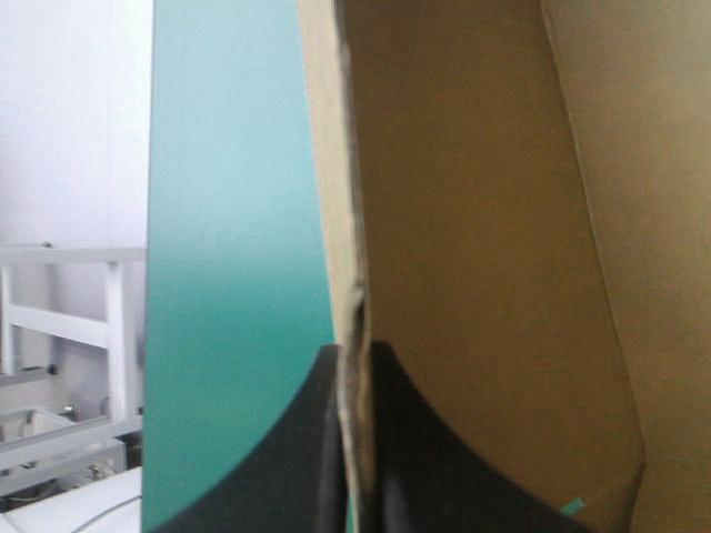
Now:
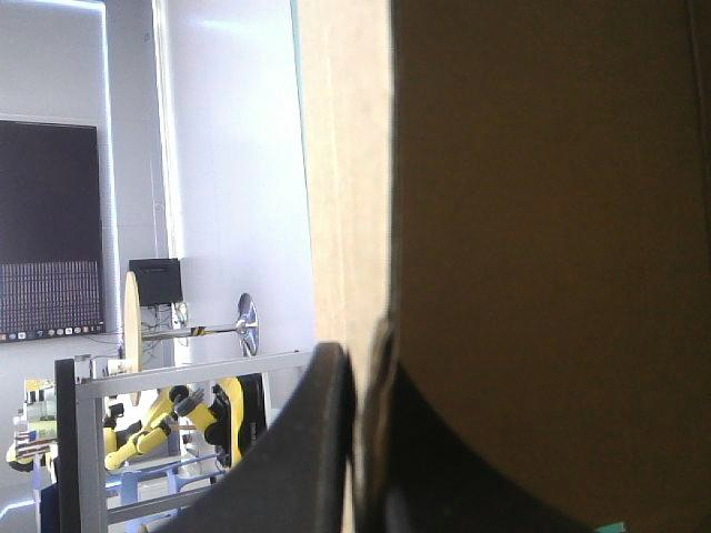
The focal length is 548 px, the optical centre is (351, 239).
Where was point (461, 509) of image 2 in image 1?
on the gripper
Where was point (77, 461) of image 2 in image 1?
out of view
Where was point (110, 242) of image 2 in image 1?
out of view
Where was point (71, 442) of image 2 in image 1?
out of view
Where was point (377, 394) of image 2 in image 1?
on the gripper
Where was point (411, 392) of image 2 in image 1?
on the gripper
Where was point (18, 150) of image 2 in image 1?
out of view
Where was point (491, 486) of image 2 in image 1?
on the gripper
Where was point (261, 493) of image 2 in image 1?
on the gripper
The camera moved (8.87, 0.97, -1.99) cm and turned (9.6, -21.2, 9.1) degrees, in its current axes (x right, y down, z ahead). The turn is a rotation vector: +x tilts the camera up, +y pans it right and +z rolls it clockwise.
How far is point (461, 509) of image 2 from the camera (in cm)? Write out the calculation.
Match in image 1: it moves with the camera, so can't triangulate
Depth by eye: about 6.2 cm
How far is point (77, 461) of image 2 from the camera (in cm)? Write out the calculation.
Match in image 1: out of view, so can't triangulate
Depth by eye: about 164.7 cm
